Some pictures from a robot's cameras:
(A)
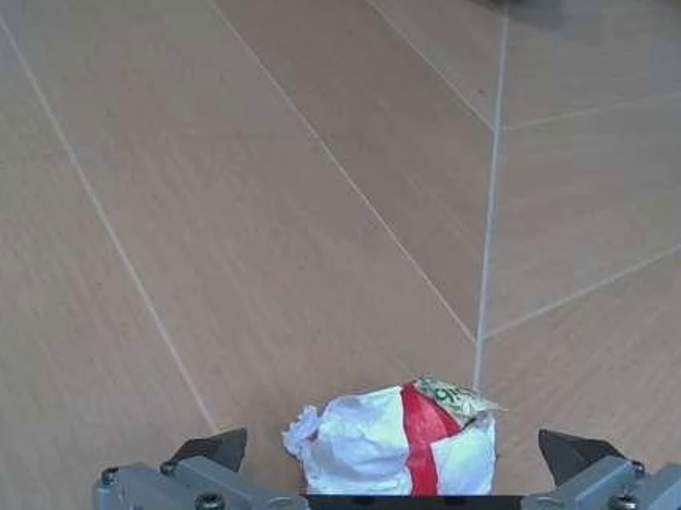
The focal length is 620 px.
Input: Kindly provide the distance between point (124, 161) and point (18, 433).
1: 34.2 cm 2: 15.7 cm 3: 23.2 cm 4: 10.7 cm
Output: 2
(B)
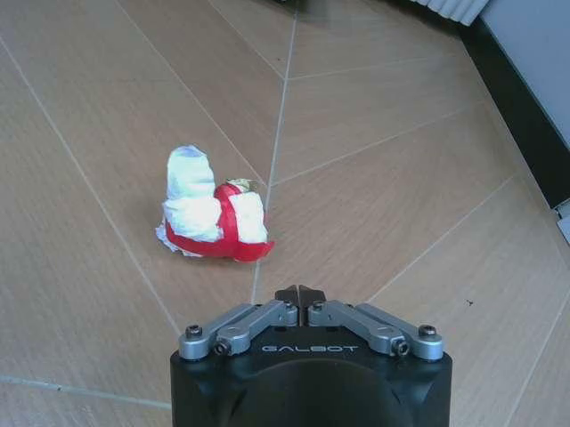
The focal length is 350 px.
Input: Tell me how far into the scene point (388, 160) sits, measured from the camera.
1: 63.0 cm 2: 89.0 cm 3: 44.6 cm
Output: 3
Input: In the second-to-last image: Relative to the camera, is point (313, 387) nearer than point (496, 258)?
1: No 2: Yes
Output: 2
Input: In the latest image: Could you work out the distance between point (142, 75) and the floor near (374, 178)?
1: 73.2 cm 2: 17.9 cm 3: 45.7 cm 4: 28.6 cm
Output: 4
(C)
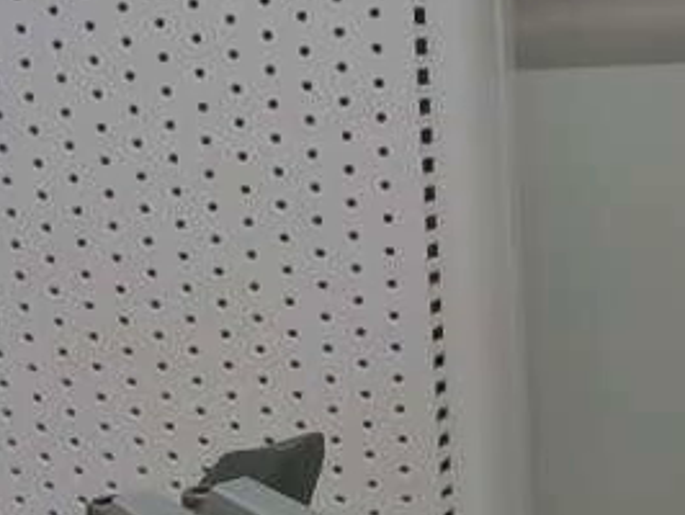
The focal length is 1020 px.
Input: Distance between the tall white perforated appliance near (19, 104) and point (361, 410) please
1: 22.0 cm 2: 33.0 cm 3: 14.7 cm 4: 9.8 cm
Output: 1
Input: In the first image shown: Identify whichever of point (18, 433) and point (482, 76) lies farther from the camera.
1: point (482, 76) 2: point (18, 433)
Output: 1
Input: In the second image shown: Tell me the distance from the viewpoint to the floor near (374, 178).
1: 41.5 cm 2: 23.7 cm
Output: 1
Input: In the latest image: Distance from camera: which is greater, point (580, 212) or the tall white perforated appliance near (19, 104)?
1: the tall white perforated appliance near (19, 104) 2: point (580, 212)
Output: 2
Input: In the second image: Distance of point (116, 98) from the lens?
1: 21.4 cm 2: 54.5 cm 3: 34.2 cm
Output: 3
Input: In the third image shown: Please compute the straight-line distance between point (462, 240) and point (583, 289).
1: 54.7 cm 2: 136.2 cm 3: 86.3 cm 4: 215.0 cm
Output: 1
